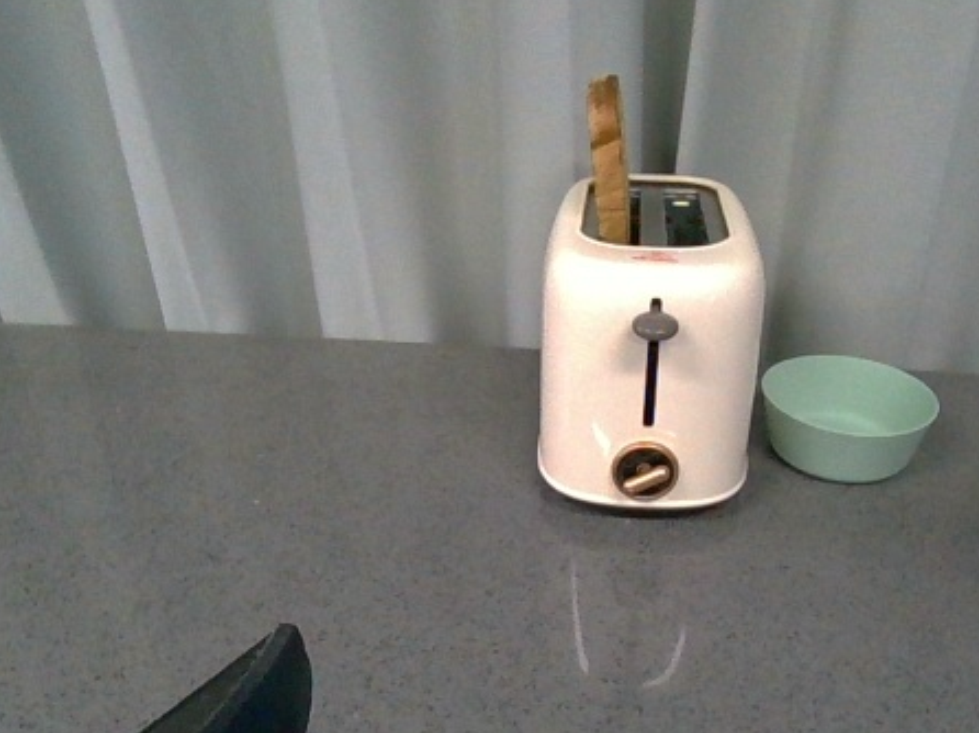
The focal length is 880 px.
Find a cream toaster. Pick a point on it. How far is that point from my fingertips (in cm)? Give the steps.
Where the fingertips would meet: pixel (648, 662), depth ≈ 10.2 cm
Cream toaster: pixel (653, 321), depth ≈ 45.9 cm
Ahead = object depth - fingertip depth = 45.9 - 10.2 = 35.7 cm
Right of the fingertips ≈ 3.3 cm
Down from the fingertips ≈ -10.3 cm
Total distance = √(ahead² + right² + down²) = √(35.7² + 3.3² + (-10.3)²) = 37.3 cm
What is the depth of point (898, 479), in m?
0.603
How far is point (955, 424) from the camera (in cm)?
67.6
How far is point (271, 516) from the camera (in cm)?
55.7
